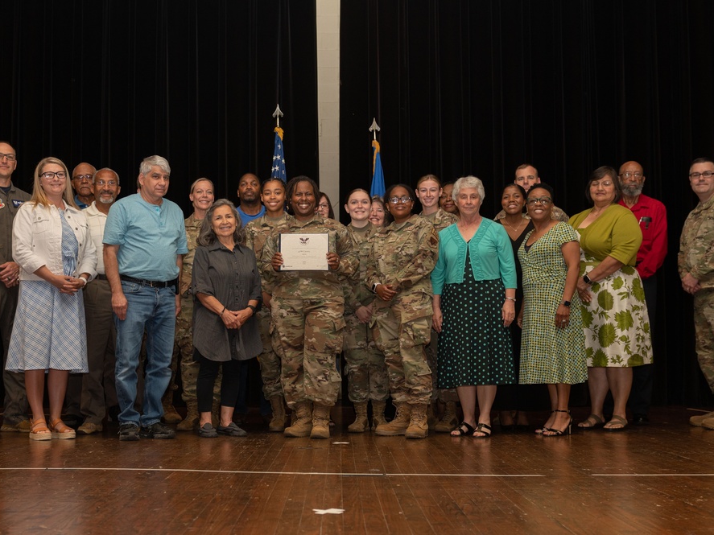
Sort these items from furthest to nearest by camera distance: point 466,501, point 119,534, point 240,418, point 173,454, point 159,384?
point 240,418, point 159,384, point 173,454, point 466,501, point 119,534

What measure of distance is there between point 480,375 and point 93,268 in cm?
242

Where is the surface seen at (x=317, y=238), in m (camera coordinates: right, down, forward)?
(-0.24, -0.17, 4.75)

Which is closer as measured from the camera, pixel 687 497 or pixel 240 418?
pixel 687 497

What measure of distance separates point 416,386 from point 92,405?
2.07 metres

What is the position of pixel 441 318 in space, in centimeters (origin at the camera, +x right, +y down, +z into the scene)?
(52, 31, 489)

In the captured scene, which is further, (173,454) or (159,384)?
(159,384)

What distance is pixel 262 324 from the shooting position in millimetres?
5277

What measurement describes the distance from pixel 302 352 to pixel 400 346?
1.98 ft

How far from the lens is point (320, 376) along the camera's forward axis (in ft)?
15.6

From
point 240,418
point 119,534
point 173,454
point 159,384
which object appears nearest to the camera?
point 119,534

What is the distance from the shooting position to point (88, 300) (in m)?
5.16

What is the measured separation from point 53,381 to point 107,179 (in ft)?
4.77

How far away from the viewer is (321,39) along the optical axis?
801 cm

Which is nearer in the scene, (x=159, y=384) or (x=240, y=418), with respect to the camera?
(x=159, y=384)

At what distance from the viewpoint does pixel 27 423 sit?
5.05m

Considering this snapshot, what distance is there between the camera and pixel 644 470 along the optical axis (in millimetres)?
3561

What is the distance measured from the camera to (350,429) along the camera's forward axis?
5020 mm

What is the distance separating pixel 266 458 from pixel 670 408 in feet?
14.2

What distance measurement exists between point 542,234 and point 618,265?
1.95 ft

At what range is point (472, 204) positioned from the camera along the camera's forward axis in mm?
4809

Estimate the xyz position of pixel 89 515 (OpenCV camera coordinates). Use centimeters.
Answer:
(-90, 84, 268)

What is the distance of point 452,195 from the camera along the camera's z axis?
16.2 feet
